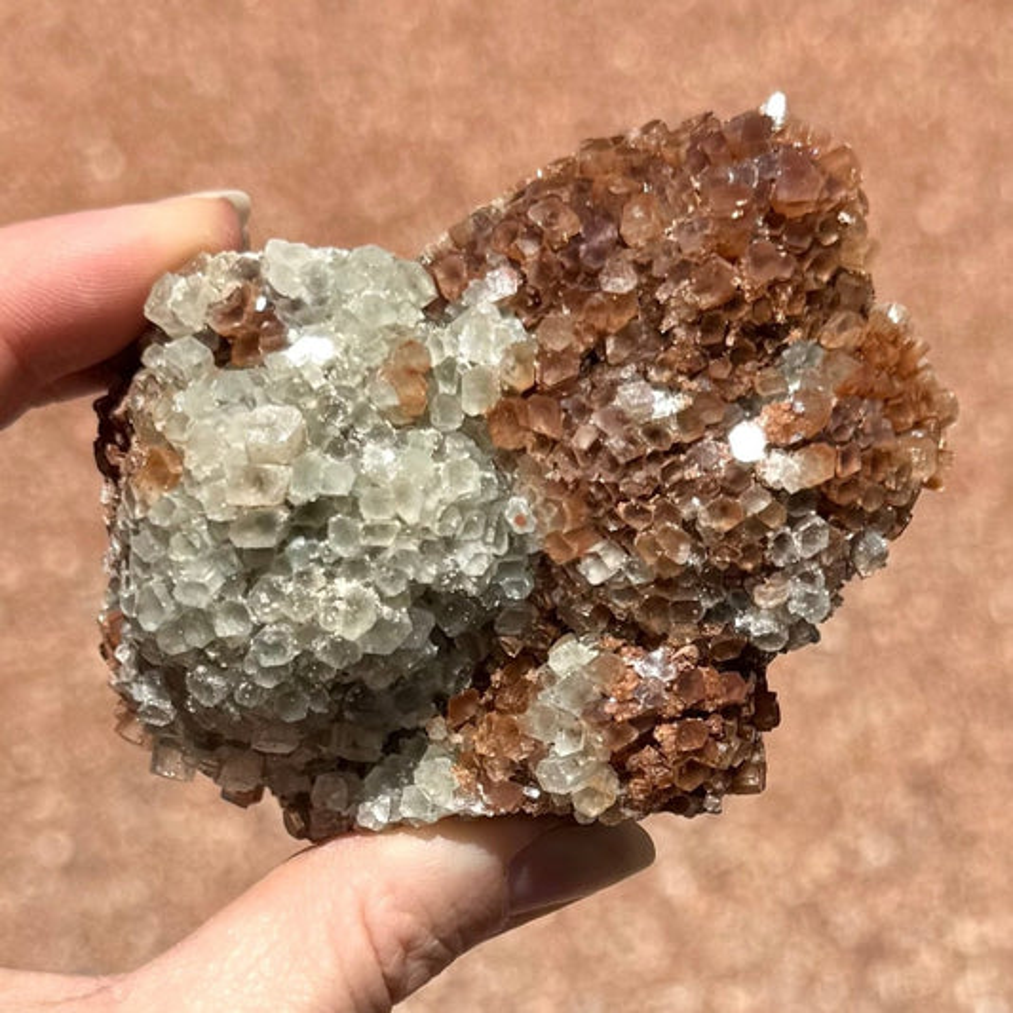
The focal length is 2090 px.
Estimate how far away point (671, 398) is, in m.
0.23
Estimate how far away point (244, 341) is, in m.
0.23
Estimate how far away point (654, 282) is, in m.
0.23
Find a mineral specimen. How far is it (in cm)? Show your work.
Position in the image: (517, 491)
Edges: (114, 681), (898, 308)
Apparent size = √((898 - 114)² + (681 - 308)²) = 868 px
True size ≈ 9.6 cm
Depth = focal length · true size / apparent size = 2090 · 9.6 / 868 = 23.1 cm
